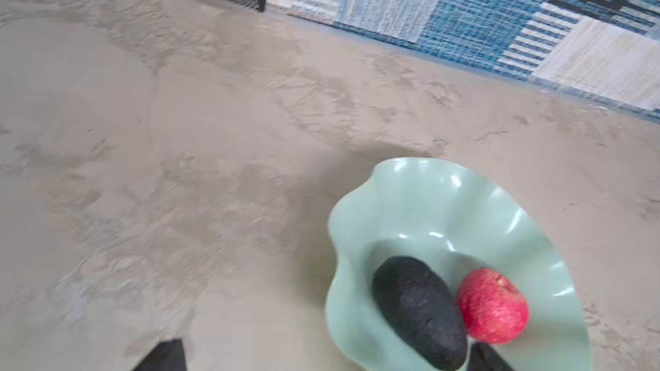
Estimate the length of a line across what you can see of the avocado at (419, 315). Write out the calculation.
Physical span ≈ 5.2 cm
Edge pixels: (397, 334), (450, 291)
Span in the image = √((450 - 397)² + (334 - 291)²) = 68 px
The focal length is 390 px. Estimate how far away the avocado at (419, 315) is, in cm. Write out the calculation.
Distance from the camera = focal length · physical span / span in the image = 390 · 5.2 / 68 = 29.8 cm
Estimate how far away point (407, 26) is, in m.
0.57
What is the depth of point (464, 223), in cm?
37.4
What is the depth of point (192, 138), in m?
0.38
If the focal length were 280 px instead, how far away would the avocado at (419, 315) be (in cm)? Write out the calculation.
Distance from the camera = focal length · physical span / span in the image = 280 · 5.2 / 68 = 21.4 cm
